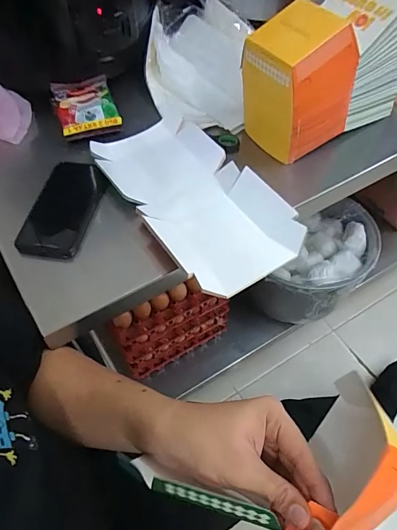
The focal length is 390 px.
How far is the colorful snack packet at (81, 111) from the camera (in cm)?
62.5
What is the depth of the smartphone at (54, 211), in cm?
54.2
